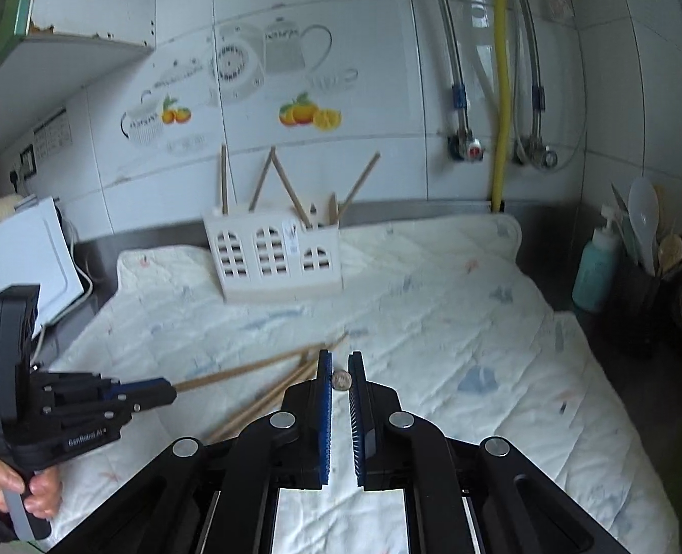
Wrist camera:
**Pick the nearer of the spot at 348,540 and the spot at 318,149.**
The spot at 348,540.

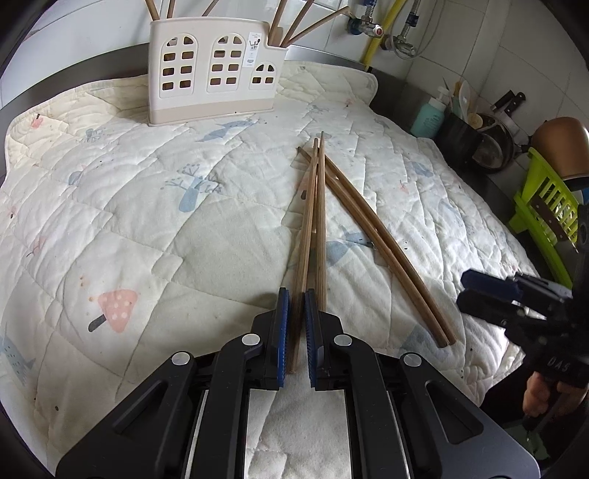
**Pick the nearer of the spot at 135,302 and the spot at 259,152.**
The spot at 135,302.

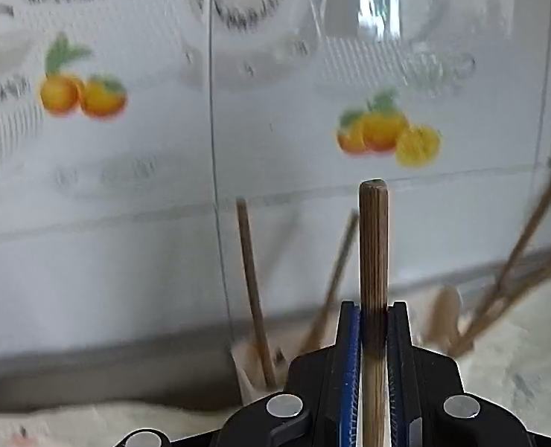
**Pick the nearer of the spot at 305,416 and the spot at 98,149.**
The spot at 305,416.

